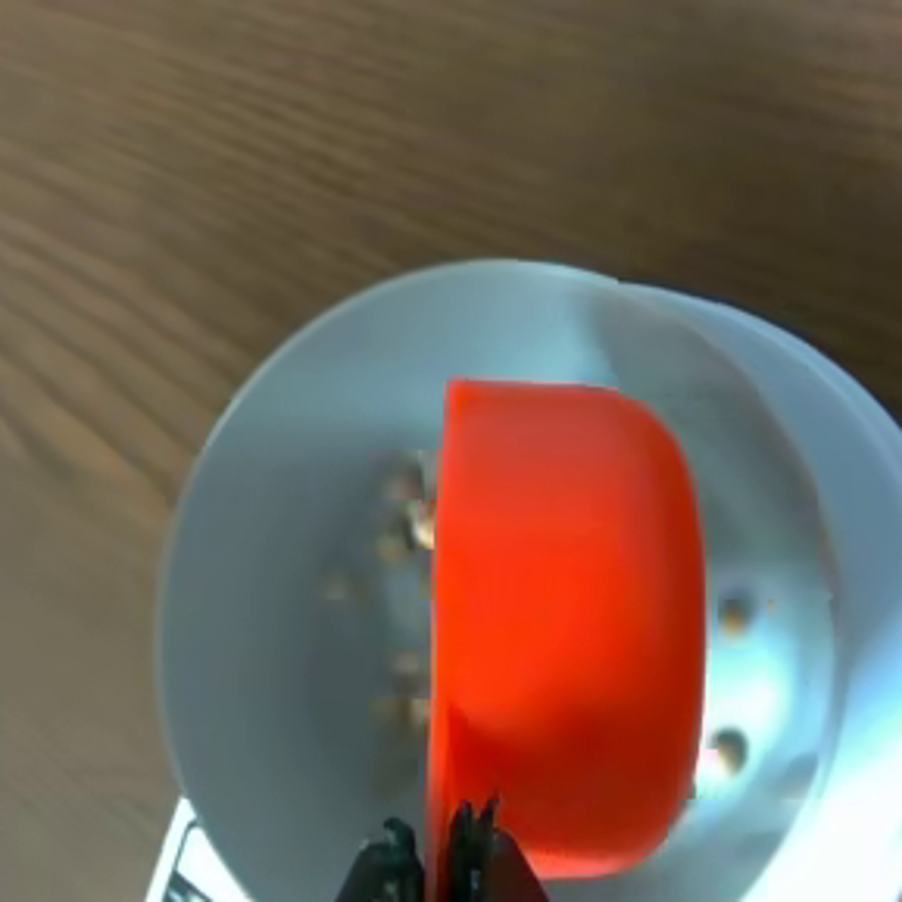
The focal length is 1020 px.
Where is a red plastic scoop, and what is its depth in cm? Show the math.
Position in the image: (566, 535)
Opposite edges: (561, 876), (574, 386)
Size in the image = sqrt((574 - 561)**2 + (876 - 386)**2) = 490 px
Real size ~ 5.7 cm
Depth = focal length * real size / size in the image = 1020 * 5.7 / 490 = 11.9 cm
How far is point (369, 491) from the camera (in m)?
0.213
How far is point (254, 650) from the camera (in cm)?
20.3
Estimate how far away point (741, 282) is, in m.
0.227
